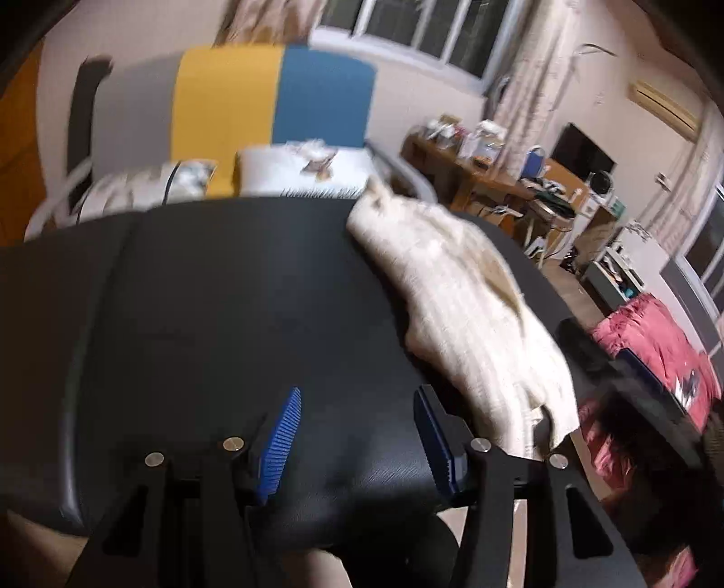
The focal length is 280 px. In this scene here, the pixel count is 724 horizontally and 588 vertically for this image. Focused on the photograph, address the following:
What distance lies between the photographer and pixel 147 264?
1.031 ft

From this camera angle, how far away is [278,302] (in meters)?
0.334

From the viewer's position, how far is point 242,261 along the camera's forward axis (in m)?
0.362

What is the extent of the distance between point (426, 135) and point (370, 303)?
121.8 cm

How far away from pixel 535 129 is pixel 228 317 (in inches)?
70.06

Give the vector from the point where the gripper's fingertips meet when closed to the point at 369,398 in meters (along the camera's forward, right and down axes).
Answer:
(0.156, 0.015, 0.053)

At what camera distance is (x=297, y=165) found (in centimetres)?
74.2

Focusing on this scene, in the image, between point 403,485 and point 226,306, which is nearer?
point 403,485

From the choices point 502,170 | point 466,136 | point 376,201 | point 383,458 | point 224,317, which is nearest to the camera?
point 383,458

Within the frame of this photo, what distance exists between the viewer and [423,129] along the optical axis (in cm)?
114.4

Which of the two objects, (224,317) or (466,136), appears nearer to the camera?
(224,317)

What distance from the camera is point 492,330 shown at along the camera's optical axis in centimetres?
31.6

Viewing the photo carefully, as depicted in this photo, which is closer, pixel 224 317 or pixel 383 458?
pixel 383 458

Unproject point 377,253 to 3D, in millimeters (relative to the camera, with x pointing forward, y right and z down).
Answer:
(401, 31, -92)

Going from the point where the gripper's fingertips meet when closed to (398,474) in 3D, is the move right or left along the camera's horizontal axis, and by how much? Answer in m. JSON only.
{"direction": "right", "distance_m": 0.042}

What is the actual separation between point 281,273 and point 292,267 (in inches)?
0.80

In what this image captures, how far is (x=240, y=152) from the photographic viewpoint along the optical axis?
748 millimetres

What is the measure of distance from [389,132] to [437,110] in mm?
308

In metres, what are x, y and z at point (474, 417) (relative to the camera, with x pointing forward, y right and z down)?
(0.268, 0.129, 0.110)

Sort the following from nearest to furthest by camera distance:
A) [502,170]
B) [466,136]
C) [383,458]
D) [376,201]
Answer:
[383,458] → [376,201] → [466,136] → [502,170]

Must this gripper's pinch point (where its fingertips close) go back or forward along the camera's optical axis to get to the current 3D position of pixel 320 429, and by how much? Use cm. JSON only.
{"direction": "forward", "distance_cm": 12.3}

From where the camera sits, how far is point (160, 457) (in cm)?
6.4

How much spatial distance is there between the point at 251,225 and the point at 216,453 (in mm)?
417

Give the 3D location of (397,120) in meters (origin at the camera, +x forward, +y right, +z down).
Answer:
(1.141, 0.212, -0.984)

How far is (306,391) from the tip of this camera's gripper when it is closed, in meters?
0.158

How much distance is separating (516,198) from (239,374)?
4.889 ft

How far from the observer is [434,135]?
1.114 meters
